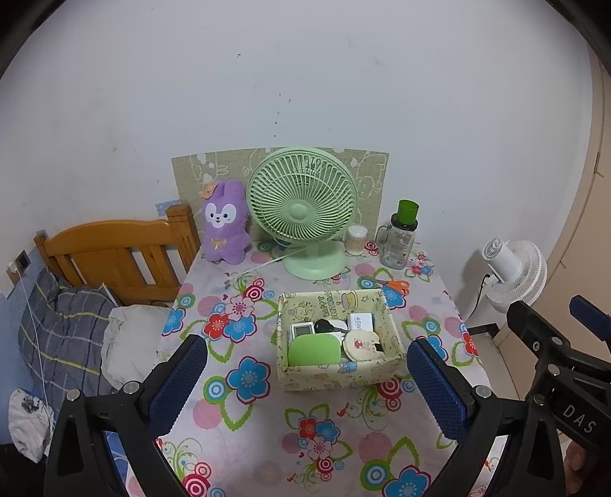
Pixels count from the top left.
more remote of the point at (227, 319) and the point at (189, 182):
the point at (189, 182)
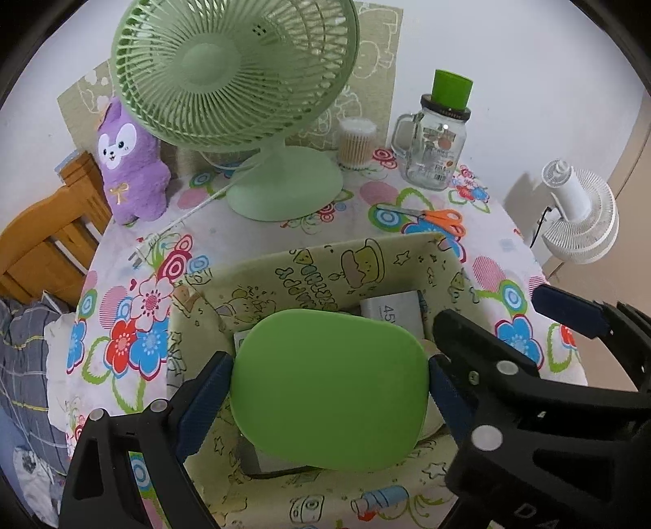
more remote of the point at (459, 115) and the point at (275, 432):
the point at (459, 115)
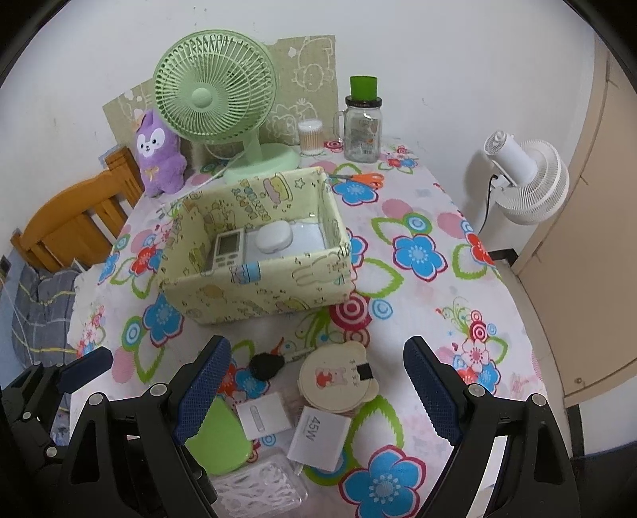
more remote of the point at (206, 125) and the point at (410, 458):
the point at (206, 125)
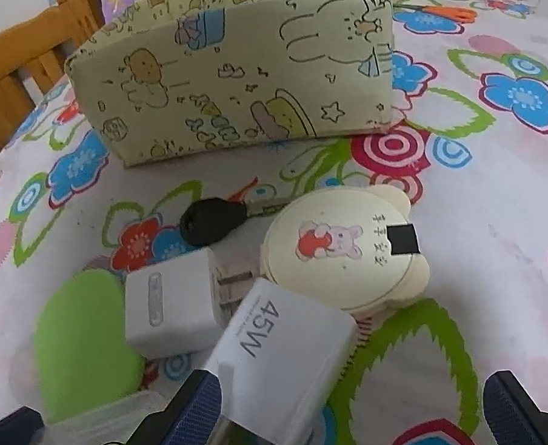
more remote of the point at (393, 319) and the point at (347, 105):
the point at (347, 105)
